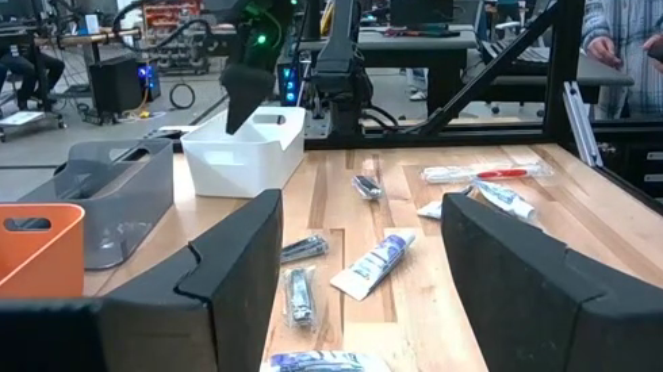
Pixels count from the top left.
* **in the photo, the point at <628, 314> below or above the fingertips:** below
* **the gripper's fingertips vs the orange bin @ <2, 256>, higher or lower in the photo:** higher
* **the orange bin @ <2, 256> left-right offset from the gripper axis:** left: 29.9 centimetres
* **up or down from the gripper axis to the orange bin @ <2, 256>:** down
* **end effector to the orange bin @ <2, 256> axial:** 23.1 centimetres
